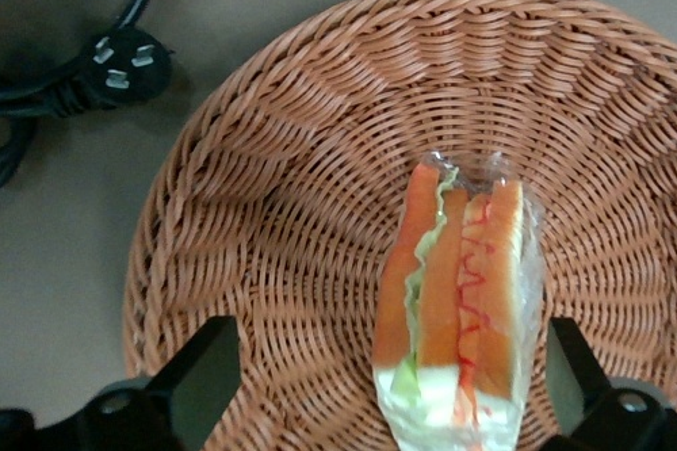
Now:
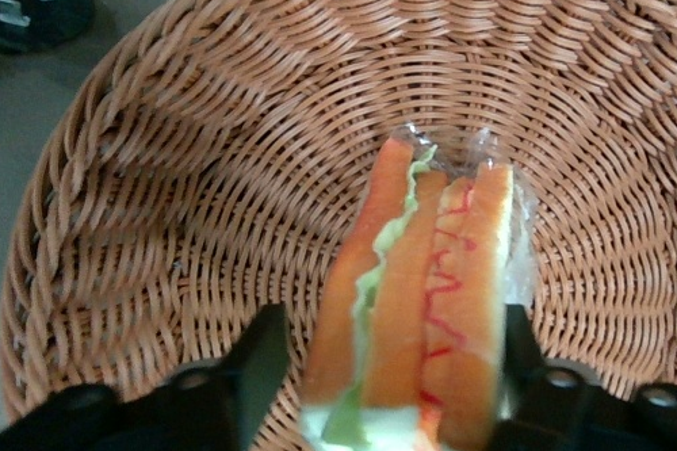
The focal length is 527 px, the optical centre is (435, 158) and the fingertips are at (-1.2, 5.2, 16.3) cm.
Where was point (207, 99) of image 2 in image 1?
[270, 139]
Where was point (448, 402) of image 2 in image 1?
[479, 362]
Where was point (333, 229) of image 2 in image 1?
[375, 240]
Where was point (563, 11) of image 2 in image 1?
[558, 52]
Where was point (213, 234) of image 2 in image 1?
[276, 249]
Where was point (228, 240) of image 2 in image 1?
[289, 253]
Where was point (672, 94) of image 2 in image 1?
[653, 115]
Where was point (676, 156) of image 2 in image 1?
[661, 166]
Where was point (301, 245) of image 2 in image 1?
[349, 255]
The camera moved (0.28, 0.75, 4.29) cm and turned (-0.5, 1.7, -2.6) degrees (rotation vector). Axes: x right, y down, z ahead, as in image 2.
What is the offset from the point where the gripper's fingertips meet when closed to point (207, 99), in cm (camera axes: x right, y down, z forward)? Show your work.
In image 1: (270, 139)
Lens distortion: small
With the camera's turn undone = (270, 139) rotated by (0.5, -1.7, 2.6) degrees = (254, 126)
Disparity in x = 254 − 207 = 47 px
Pixels from centre = 254 − 435 = -181 px
Depth = (focal length × move right − pixels from centre × move ahead) / disparity = (527 × 0.28 − (-181) × 4.29) / 47 = (147.56 − (-776.49)) / 47 = 924.05 / 47 = 19.7 cm
Right of the camera = (x − centre x) × depth / focal length = (207 − 435) × 19.7 / 527 = -8.5 cm
Down from the camera = (y − centre y) × depth / focal length = (99 − 158) × 19.7 / 527 = -2.2 cm
Offset = (right, down, depth) − fingertips = (-8.5, -2.2, 19.7) − (-1.2, 5.2, 16.3) = (-7.3, -7.4, 3.4) cm
Between the fingers? no
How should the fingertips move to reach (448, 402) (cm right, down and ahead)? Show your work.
In image 1: (479, 362)
Lens distortion: small
With the camera's turn undone = (479, 362) rotated by (0.5, -1.7, 2.6) degrees = (454, 358)
Disparity in y = 358 − 402 = -44 px
Pixels from centre = 358 − 158 = 200 px
Depth = (focal length × move down − pixels from centre × move ahead) / disparity = (527 × 0.75 − 200 × 4.29) / (-44) = (395.25 − 858) / (-44) = -462.75 / (-44) = 10.5 cm
Right of the camera = (x − centre x) × depth / focal length = (448 − 435) × 10.5 / 527 = 0.3 cm
Down from the camera = (y − centre y) × depth / focal length = (402 − 158) × 10.5 / 527 = 4.9 cm
Offset = (right, down, depth) − fingertips = (0.3, 4.9, 10.5) − (-1.2, 5.2, 16.3) = (1.5, -0.3, -5.8) cm
Between the fingers? no
